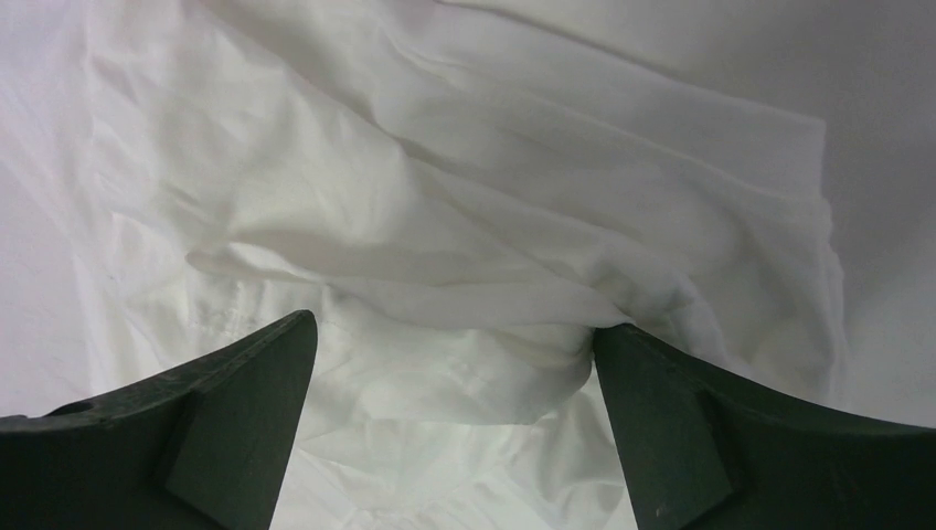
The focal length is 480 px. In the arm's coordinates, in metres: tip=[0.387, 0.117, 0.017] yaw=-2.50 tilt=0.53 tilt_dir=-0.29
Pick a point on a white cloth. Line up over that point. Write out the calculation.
White cloth: pixel (401, 166)
Spot straight below the gripper: (454, 323)
Offset right in the image ≈ -0.017 m
Offset up in the image ≈ 0.048 m
Image right, in the arm's axes = (cos(yaw), sin(yaw)) = (cos(-2.50), sin(-2.50)) = (-0.801, -0.598)
Image up, in the arm's axes = (-sin(yaw), cos(yaw)) = (0.598, -0.801)
Move = offset right × image right + offset up × image up = -0.017 × (-0.801, -0.598) + 0.048 × (0.598, -0.801) = (0.042, -0.028) m
New position = tip + move = (0.387, 0.117) + (0.042, -0.028) = (0.429, 0.089) m
Length of the move = √(0.042² + (-0.028)²) = 0.050 m
Lined up before moving (within 0.02 m)? 0.050 ≥ 0.02, so no
